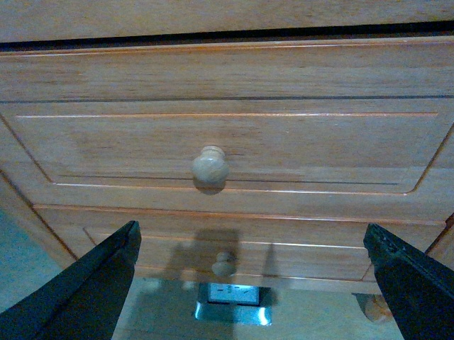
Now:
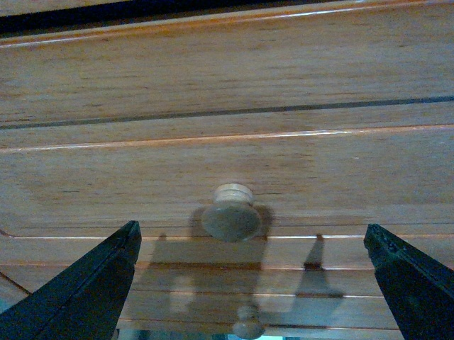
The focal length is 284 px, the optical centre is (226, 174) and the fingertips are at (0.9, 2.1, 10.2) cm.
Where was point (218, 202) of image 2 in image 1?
[201, 156]
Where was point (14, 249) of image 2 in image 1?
[53, 194]
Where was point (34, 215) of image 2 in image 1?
[75, 165]
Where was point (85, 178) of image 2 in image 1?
[117, 138]
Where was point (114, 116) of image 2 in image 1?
[141, 97]
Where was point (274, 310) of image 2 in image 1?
[245, 255]
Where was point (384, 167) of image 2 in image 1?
[306, 139]
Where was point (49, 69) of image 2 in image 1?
[107, 67]
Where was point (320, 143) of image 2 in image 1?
[264, 121]
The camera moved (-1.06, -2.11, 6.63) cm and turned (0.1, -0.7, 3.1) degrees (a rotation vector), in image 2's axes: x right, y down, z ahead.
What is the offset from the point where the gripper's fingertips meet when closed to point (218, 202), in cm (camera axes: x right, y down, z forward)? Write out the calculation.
Match in image 1: (201, 156)
Lens distortion: small
Corrected for the turn = (201, 156) rotated by (-0.1, 0.7, -3.1) degrees = (204, 158)
Disparity in y = 158 − 202 = -44 px
Pixels from centre = 158 − 174 = -16 px
Depth = (focal length × move down − pixels from centre × move ahead) ÷ disparity = (284 × (-2.11) − (-16) × 6.63) ÷ (-44) = (-599.24 − (-106.08)) ÷ (-44) = -493.16 ÷ (-44) = 11.2 cm
Right of the camera = (x − centre x) × depth ÷ focal length = (218 − 226) × 11.2 ÷ 284 = -0.3 cm
Down from the camera = (y − centre y) × depth ÷ focal length = (202 − 174) × 11.2 ÷ 284 = 1.1 cm
From the fingertips = (right, down, depth) − fingertips = (-0.3, 1.1, 11.2) − (0.9, 2.1, 10.2) = (-1.2, -1.0, 1.0) cm
Would the fingertips close on that exact spot? maybe
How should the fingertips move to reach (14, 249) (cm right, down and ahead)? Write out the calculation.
Match in image 1: (53, 194)
Lens distortion: small
Corrected for the turn = (53, 194) rotated by (-0.1, 0.7, -3.1) degrees = (59, 204)
Disparity in x = 59 − 14 = 45 px
Pixels from centre = 59 − 226 = -167 px
Depth = (focal length × move right − pixels from centre × move ahead) ÷ disparity = (284 × (-1.06) − (-167) × 6.63) ÷ 45 = (-301.04 − (-1107.21)) ÷ 45 = 806.17 ÷ 45 = 17.9 cm
Right of the camera ≈ -13.5 cm
Down from the camera ≈ 4.9 cm
From the fingertips = (right, down, depth) − fingertips = (-13.5, 4.9, 17.9) − (0.9, 2.1, 10.2) = (-14.4, 2.8, 7.7) cm
Would the fingertips close on that exact spot? no
